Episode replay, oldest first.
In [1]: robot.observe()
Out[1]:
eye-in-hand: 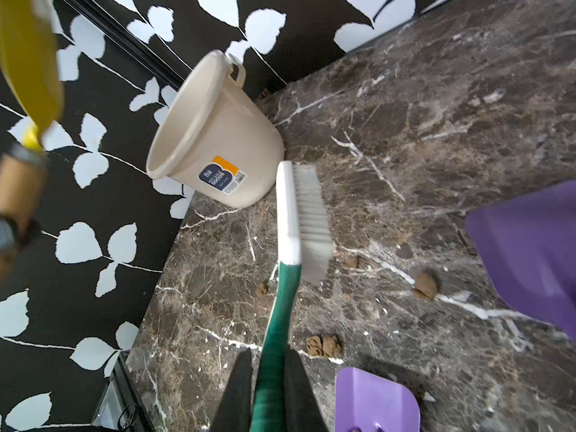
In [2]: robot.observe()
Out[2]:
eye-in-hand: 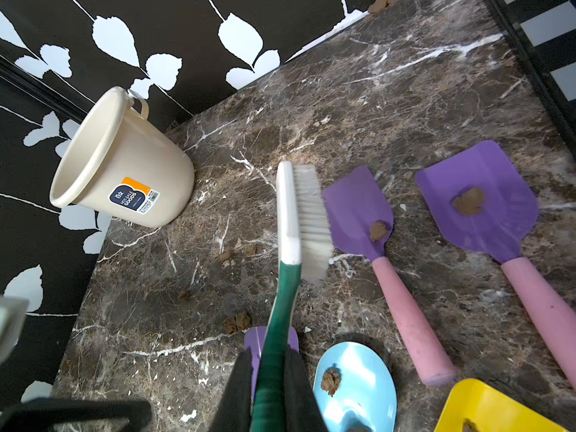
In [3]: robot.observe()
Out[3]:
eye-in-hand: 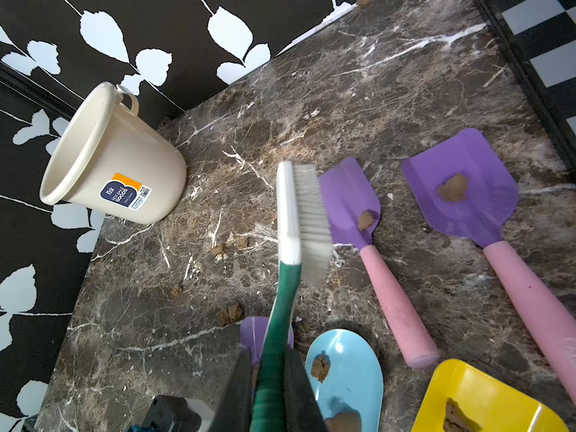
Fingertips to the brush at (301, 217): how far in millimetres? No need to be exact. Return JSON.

{"value_mm": 67}

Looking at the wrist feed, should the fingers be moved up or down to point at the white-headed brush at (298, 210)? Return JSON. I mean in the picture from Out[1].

{"value": "up"}

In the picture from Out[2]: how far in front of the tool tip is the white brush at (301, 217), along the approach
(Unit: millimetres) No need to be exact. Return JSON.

{"value_mm": 61}

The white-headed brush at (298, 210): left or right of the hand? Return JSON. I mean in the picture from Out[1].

{"value": "right"}

